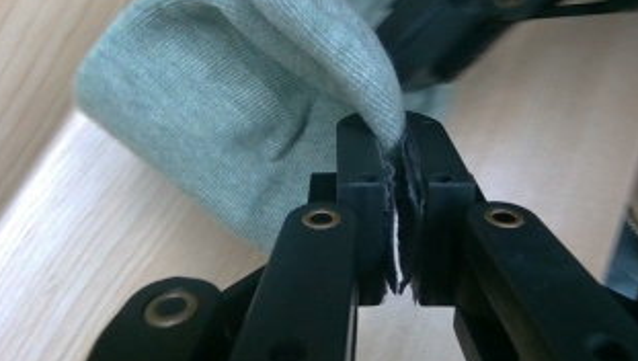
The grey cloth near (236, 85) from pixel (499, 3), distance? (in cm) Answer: 6.5 cm or so.
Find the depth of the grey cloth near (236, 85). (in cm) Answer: Estimated at 10.8 cm.
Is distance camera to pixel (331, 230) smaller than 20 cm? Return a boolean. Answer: True
